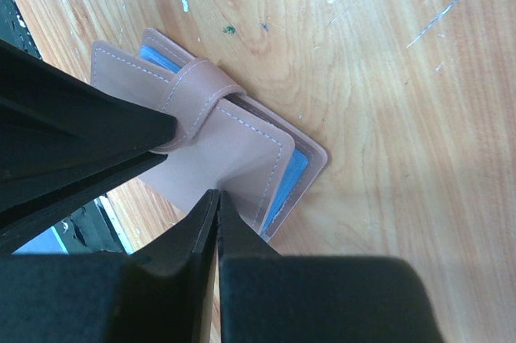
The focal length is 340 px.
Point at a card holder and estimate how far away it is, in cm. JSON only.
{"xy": [238, 151], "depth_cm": 13.3}
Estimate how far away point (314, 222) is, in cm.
15.1
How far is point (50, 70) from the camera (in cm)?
12.1
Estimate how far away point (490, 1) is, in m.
0.09
